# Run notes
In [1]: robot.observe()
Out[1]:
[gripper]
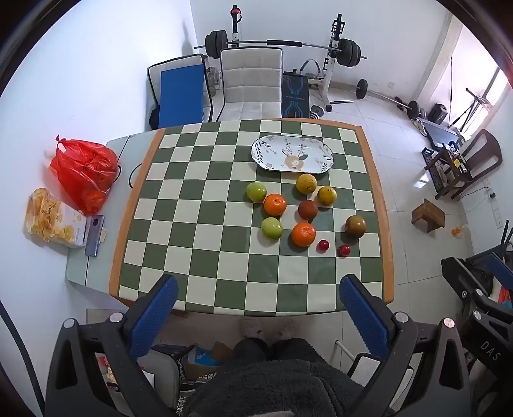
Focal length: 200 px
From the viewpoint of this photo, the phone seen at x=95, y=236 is 529 mm away.
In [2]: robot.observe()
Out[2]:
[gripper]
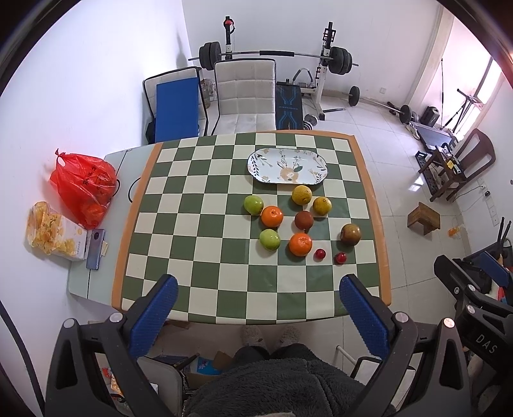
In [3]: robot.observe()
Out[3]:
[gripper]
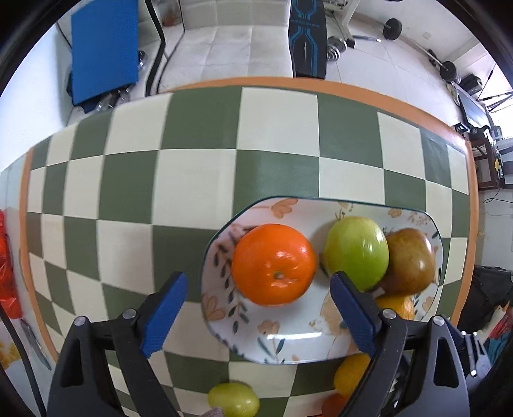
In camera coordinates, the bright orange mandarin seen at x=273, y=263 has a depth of 121 mm.
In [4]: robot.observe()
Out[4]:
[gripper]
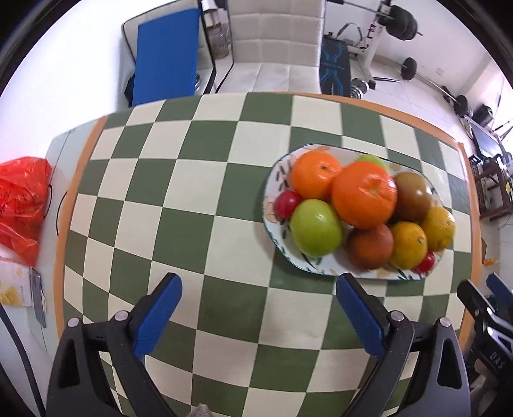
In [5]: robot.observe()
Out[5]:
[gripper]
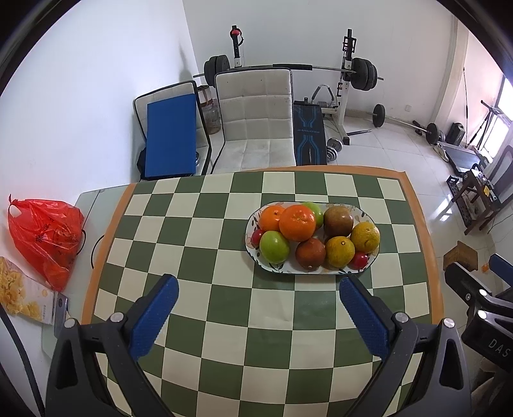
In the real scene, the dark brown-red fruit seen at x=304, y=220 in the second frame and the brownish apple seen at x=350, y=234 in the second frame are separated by 142 mm, point to point.
